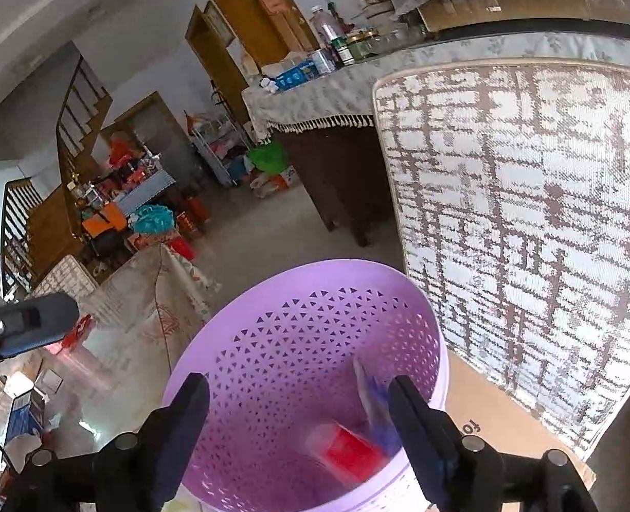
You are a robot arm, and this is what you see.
**So how far away from us is the point at 161,341 in this picture (centimeters)? Tell me briefly.**
Around 33.0 centimetres.

**How far are the point at 77,279 and the point at 194,36 from each other (centimeters)? Tell me briefly.**
Somewhere around 343.3 centimetres.

**Say the depth of the point at 177,358. Use centimeters. Answer in a sentence.**
It's about 30.3 centimetres away.

**Estimate the distance between the camera and the point at 159,149. Use centimeters. Tell me briefly.**
425.2 centimetres.

**Which sits further from the lens, the point at 77,279 or the point at 194,36? Tell me briefly.**
Farther: the point at 194,36

**how far the point at 177,358 from the point at 161,341
Use centimeters. Tell me briefly.**
About 4.4 centimetres.

**Next, the distance between the point at 38,260 and the point at 159,149. Use centimeters. Answer in a sentence.**
It's about 242.6 centimetres.

